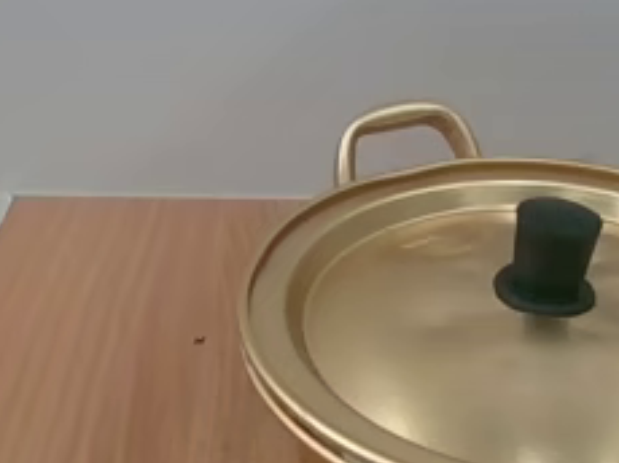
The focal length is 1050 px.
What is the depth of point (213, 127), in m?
0.479
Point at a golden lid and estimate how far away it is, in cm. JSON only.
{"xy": [429, 340], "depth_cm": 27.4}
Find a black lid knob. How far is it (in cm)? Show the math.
Location: (542, 281)
Endpoints: (542, 312), (555, 197)
Span in the image = √((555 - 542)² + (312 - 197)²) = 116 px
True span ≈ 3.1 cm
Depth = focal length × true span / span in the image = 1050 × 3.1 / 116 = 28.1 cm
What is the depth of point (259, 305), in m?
0.288
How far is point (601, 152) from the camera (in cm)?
48.8
